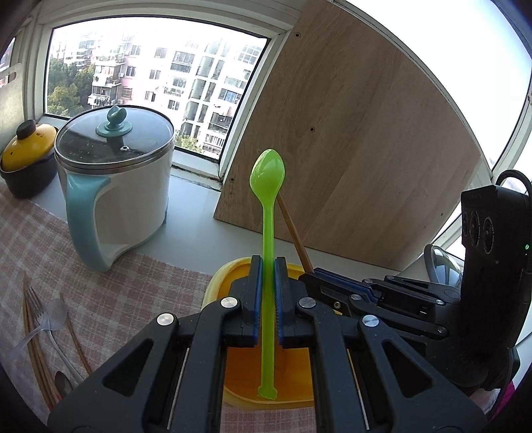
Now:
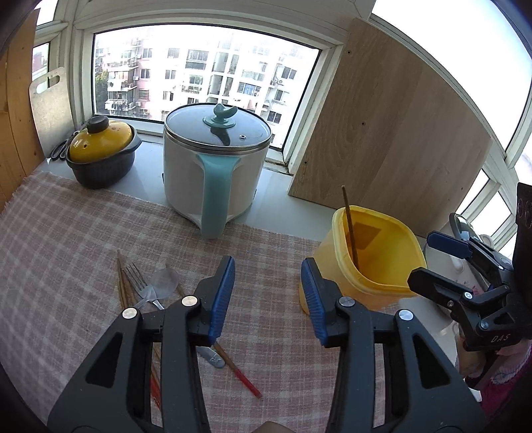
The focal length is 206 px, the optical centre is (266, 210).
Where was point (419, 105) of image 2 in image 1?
[393, 107]
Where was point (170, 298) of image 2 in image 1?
[61, 332]
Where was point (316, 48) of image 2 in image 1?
[263, 37]
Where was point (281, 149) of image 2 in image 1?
[218, 160]
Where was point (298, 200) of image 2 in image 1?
[227, 226]
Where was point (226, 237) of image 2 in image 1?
[123, 269]
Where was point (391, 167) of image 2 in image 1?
[350, 187]
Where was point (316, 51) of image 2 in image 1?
[264, 40]
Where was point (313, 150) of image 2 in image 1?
[241, 163]
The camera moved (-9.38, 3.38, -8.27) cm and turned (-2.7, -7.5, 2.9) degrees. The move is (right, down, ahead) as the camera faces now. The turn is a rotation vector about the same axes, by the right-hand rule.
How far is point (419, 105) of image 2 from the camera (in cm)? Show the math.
In image 1: (393, 107)
Lens distortion: too large to triangulate
Depth by eye ≈ 30.1 cm
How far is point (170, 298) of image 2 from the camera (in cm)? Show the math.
In image 1: (61, 332)
Lens distortion: too large to triangulate
Depth by eye ≈ 23.2 cm
